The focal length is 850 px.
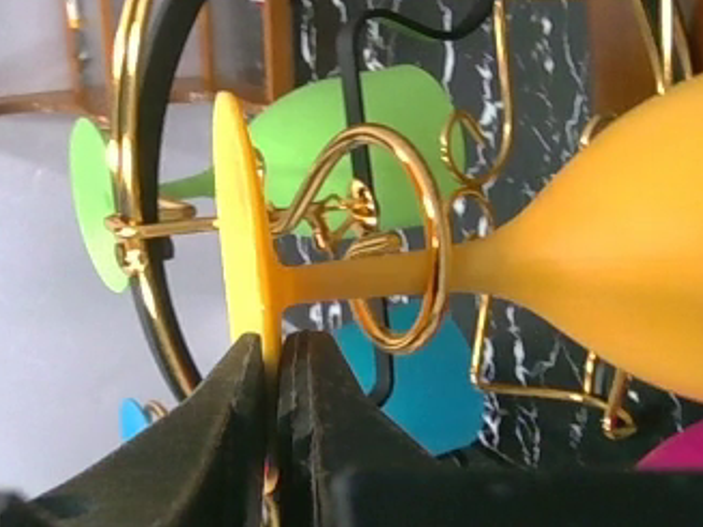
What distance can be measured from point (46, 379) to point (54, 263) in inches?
5.13

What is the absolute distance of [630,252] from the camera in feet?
0.52

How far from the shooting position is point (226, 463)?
0.10 m

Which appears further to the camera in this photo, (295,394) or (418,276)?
(418,276)

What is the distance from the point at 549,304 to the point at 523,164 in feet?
1.22

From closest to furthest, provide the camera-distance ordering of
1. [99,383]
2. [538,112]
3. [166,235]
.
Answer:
[166,235] → [538,112] → [99,383]

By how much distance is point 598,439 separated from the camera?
20.85 inches

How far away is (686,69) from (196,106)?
601 mm

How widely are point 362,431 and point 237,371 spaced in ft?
0.10

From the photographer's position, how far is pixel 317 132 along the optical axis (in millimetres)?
379

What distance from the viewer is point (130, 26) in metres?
0.25

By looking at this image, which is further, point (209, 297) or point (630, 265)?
point (209, 297)

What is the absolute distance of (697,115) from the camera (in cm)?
16.3

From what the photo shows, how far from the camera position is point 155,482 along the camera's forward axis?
80 mm

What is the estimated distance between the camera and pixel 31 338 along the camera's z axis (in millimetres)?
874

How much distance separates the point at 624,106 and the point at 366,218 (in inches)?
7.66

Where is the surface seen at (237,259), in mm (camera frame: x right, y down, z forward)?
(-21, -1, 153)

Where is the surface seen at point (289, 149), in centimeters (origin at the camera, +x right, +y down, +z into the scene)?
(-2.8, -5.1, 37.8)

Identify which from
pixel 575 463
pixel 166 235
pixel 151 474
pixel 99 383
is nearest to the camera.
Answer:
pixel 151 474

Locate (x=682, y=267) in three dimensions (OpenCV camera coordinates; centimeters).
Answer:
(6.0, 0.1, 15.4)

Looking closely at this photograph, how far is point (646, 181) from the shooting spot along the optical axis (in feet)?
0.52

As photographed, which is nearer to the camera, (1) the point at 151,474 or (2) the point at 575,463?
(1) the point at 151,474

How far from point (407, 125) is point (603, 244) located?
23.2 centimetres
